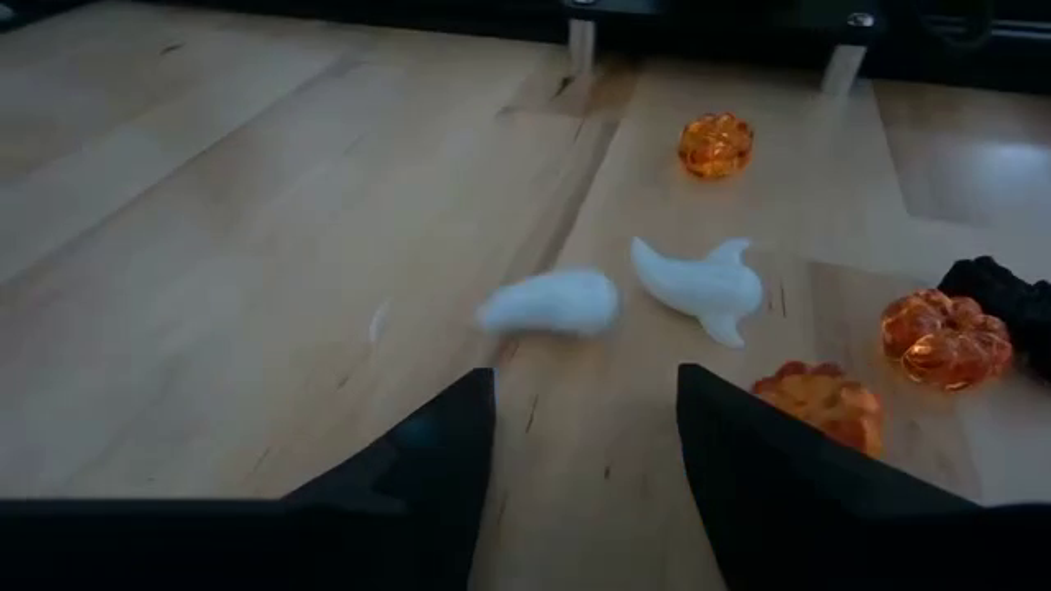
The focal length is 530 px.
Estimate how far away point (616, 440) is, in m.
0.106
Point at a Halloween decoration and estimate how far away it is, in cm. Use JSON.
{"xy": [946, 342], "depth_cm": 10.8}
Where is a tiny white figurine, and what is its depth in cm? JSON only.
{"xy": [710, 288], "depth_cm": 12.9}
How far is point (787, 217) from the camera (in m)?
0.152
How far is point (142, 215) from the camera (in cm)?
16.2
